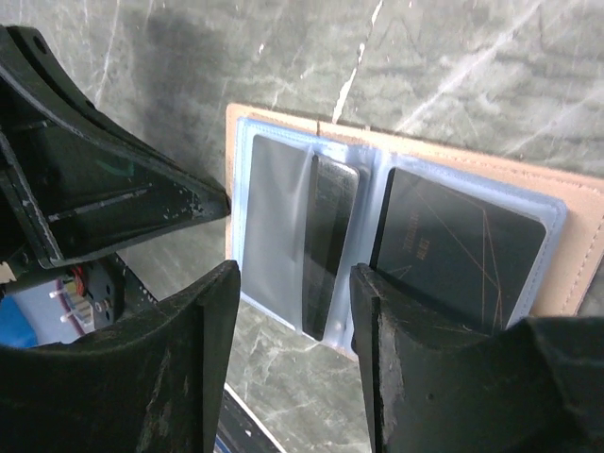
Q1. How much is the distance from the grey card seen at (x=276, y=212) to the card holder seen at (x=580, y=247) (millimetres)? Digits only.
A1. 114

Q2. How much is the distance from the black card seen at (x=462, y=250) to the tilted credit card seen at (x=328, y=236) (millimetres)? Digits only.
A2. 55

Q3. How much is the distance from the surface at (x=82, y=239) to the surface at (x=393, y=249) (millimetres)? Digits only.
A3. 144

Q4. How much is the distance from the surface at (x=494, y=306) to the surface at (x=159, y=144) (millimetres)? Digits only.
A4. 206

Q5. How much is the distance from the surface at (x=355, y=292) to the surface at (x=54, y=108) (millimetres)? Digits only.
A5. 140

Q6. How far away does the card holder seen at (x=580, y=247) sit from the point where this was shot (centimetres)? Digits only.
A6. 11

